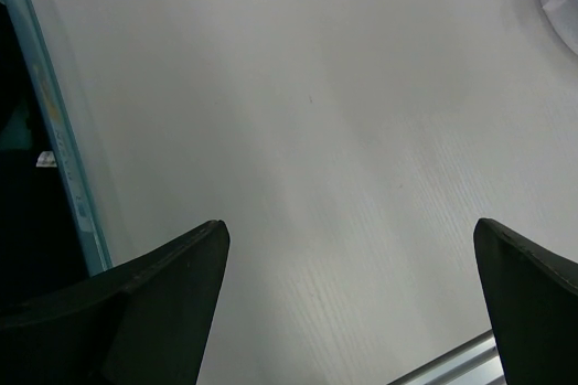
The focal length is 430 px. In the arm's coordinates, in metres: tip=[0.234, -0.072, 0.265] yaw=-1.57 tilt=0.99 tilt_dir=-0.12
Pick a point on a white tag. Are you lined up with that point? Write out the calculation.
White tag: at (45, 161)
Where the gripper would land if it went straight down: (304, 225)
Offset right in the picture ~ -0.190 m
Offset up in the picture ~ 0.046 m
Picture right, in the arm's axes = (cos(yaw), sin(yaw)) = (cos(-1.57), sin(-1.57)) = (0.001, -1.000)
Picture up, in the arm's axes = (-sin(yaw), cos(yaw)) = (1.000, 0.001)
Move = offset right * picture right + offset up * picture up = -0.190 * (0.001, -1.000) + 0.046 * (1.000, 0.001) = (0.046, 0.190) m
New position = tip + move = (0.234, -0.072) + (0.046, 0.190) = (0.280, 0.118) m
Distance to move = sqrt(0.046**2 + 0.190**2) = 0.195 m
Lined up (within 0.02 m)? 0.195 >= 0.02, so no
